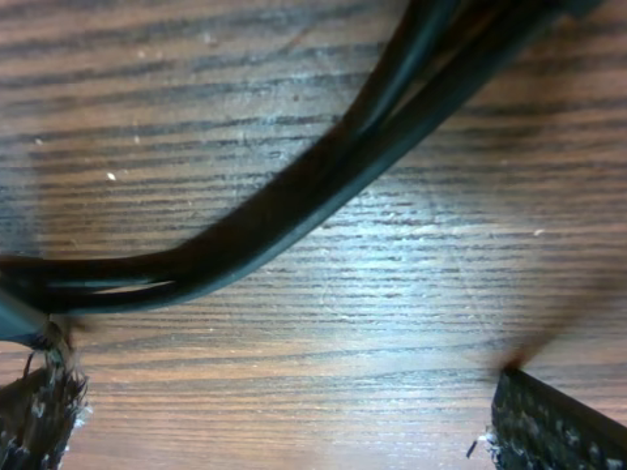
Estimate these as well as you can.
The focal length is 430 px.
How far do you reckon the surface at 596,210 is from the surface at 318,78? The distance is about 42 mm.
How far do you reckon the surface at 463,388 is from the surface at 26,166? The distance is about 101 mm.
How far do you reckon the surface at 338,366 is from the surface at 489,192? The distance is about 59 mm.
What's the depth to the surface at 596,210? Looks like 59 mm.
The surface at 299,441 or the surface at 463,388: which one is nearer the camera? That's the surface at 463,388.
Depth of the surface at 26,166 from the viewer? 62 mm, roughly.
